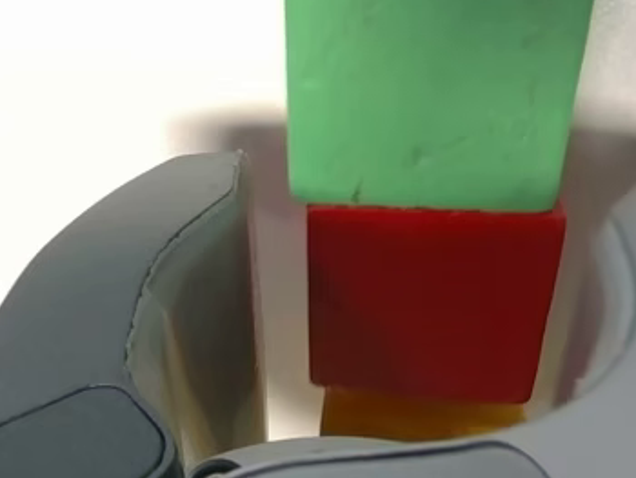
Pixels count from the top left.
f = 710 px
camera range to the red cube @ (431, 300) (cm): 11.7
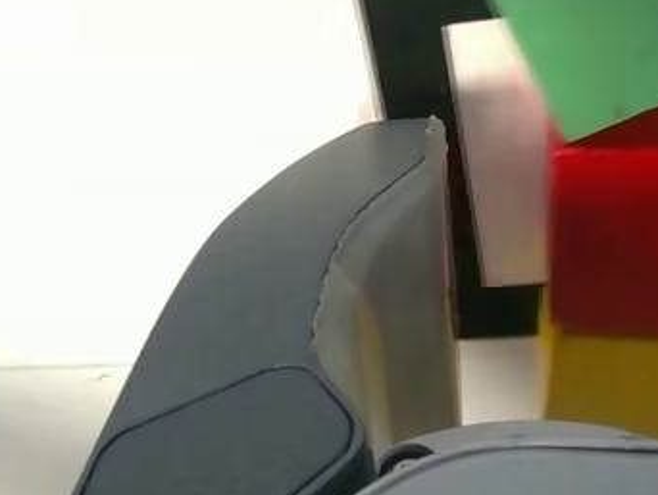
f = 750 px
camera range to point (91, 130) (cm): 19.3
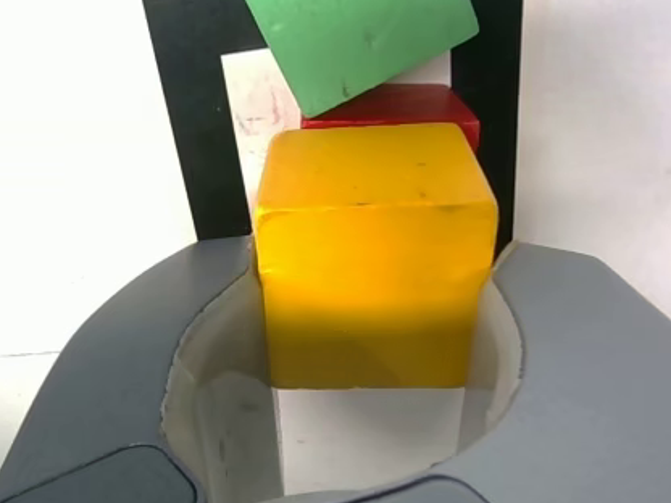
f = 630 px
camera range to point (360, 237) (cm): 10.5
